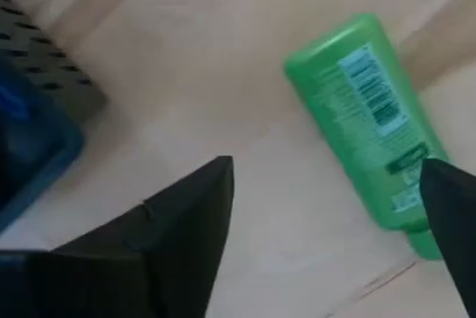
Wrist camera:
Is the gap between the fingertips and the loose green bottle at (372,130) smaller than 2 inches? Yes
